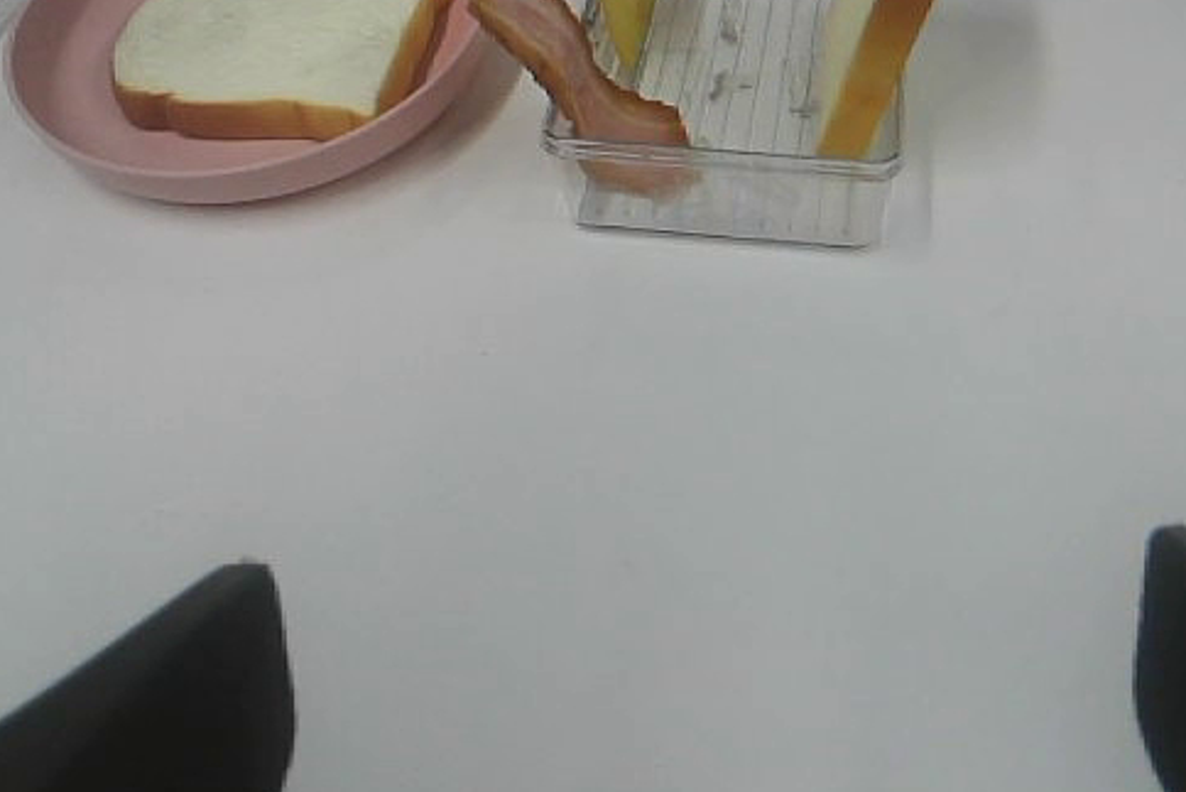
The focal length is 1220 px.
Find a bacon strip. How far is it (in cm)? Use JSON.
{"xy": [515, 6], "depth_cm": 43.8}
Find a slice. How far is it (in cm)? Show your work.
Position in the image: (278, 47)
Edge pixels: (116, 50), (430, 50)
Size in the image = 430 - 116 = 314 px
Real size ≈ 12.9 cm
Depth = focal length · real size / size in the image = 1220 · 12.9 / 314 = 50.1 cm
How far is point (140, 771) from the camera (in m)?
0.091
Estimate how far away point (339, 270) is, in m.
0.471
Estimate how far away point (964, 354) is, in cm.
43.7
